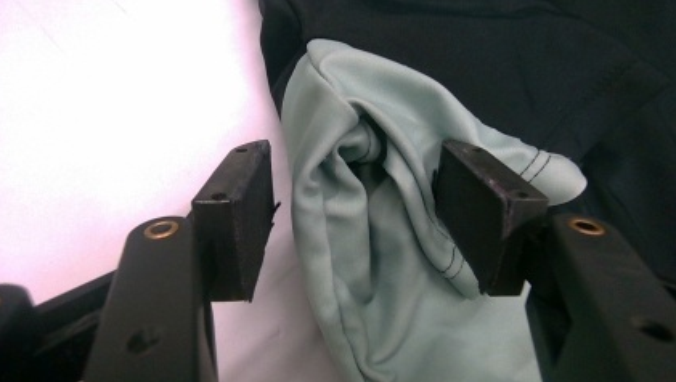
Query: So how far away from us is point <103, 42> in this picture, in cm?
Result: I'd say 14.5 cm.
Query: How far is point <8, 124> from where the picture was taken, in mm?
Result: It's roughly 125 mm from the lens.
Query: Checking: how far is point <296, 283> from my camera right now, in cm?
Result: 11.6 cm from the camera.
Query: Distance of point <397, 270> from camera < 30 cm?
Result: Yes
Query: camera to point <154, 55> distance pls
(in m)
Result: Looks like 0.145 m.
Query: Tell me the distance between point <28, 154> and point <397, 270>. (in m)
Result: I'd say 0.133 m.
